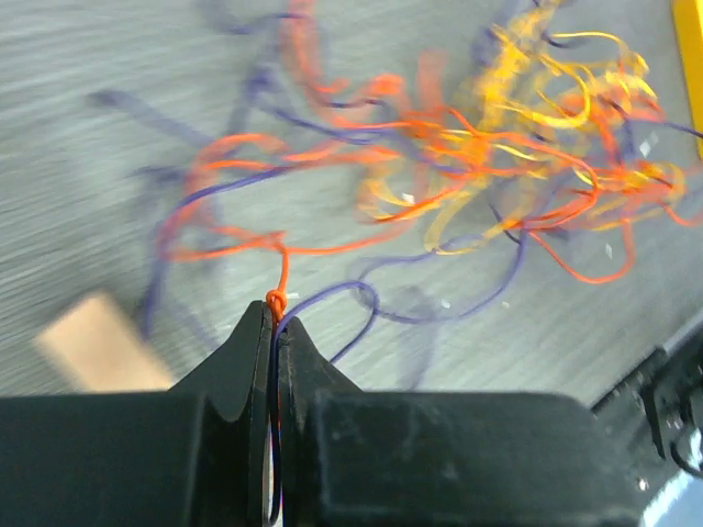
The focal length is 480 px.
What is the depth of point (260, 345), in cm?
10.8
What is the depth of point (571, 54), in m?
0.299
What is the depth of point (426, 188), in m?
0.248
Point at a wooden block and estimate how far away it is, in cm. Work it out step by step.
Pixel: (89, 343)
Edges: (73, 384), (138, 333)
Size in pixels = √((138 - 73)² + (384 - 333)²) = 83 px
True size ≈ 2.7 cm
Depth = focal length × true size / size in pixels = 480 × 2.7 / 83 = 15.6 cm
